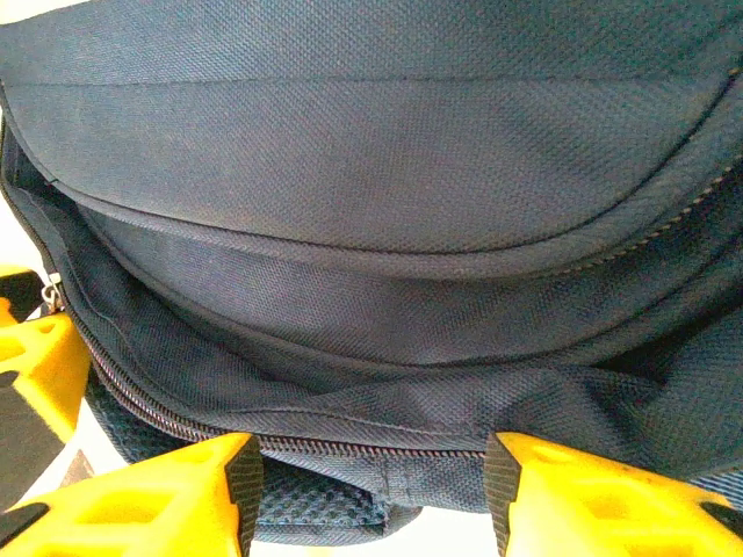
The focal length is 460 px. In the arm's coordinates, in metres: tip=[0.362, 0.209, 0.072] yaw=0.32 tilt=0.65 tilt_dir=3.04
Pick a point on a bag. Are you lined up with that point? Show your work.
Bag: at (373, 237)
Spot straight below the gripper: (402, 432)
Gap right in the picture ≈ -0.005 m
Gap up in the picture ≈ 0.044 m
Picture right, in the arm's axes = (cos(yaw), sin(yaw)) = (cos(0.32), sin(0.32)) = (0.949, 0.315)
Picture up, in the arm's axes = (-sin(yaw), cos(yaw)) = (-0.315, 0.949)
Move = gap right × picture right + gap up × picture up = -0.005 × (0.949, 0.315) + 0.044 × (-0.315, 0.949) = (-0.019, 0.040) m
Goal = tip + move = (0.362, 0.209) + (-0.019, 0.040) = (0.343, 0.249) m
Length of the move = √((-0.019)² + 0.040²) = 0.044 m
Lined up (within 0.02 m)? 0.044 ≥ 0.02, so no
